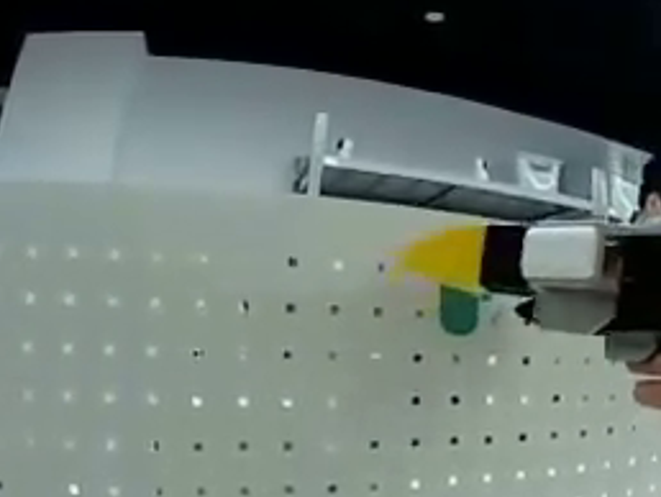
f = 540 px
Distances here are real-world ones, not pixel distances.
Judging from the image, how far is the point at (582, 367) from the point at (160, 211)?
=> approx. 1.0 ft
How much further away from here is the point at (160, 211) than the point at (649, 339)?
=> approx. 0.3 ft
Out of the point at (598, 139) and the point at (418, 14), which is closer in?
=> the point at (418, 14)
Of the two, the point at (598, 178) and the point at (582, 367), which is closest to the camera?
=> the point at (582, 367)
Tell me the distance between the camera and the point at (211, 180).
=> approx. 9.3 ft
I need the actual distance from the point at (649, 339) to the point at (418, 14), not the on-screen one.
=> approx. 8.9 ft
